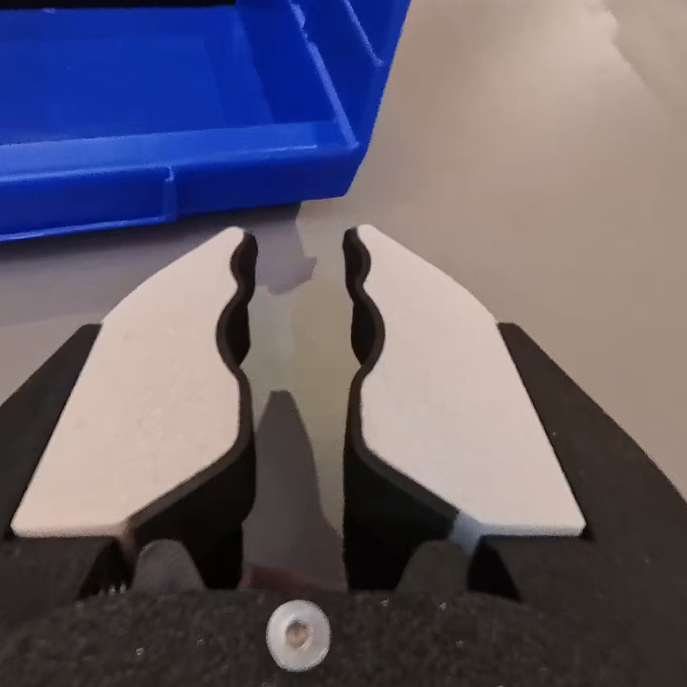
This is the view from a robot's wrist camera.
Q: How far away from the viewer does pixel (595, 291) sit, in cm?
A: 22.9cm.
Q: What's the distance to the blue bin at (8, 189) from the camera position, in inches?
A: 5.3in.
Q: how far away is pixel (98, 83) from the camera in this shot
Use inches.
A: 8.4in.
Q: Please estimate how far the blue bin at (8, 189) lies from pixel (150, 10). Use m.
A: 0.164m.
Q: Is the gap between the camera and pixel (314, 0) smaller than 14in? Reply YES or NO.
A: YES.
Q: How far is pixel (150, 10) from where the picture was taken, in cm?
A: 23.8cm.
